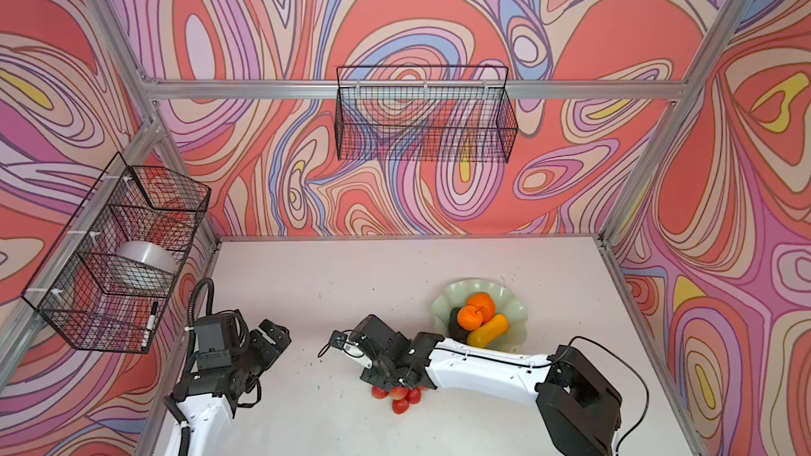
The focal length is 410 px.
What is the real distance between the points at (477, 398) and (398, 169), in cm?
61.8
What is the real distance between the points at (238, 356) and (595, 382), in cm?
53.9
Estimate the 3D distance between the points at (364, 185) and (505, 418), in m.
0.70
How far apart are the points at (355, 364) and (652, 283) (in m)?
0.81
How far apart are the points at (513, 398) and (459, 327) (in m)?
0.42
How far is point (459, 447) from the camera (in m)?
0.85
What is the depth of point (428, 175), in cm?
112.4
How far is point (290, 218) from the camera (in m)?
1.23
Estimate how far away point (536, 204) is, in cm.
120.5
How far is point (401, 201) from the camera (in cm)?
119.1
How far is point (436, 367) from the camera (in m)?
0.61
